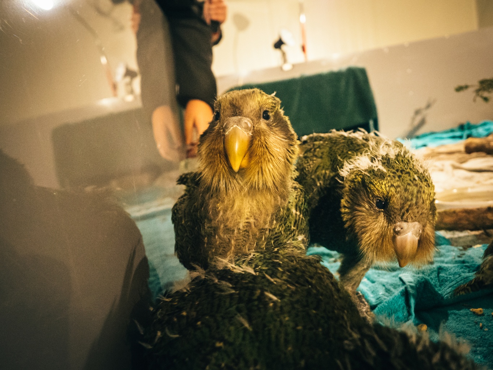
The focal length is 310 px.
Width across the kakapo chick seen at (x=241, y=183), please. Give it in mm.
about 153 millimeters
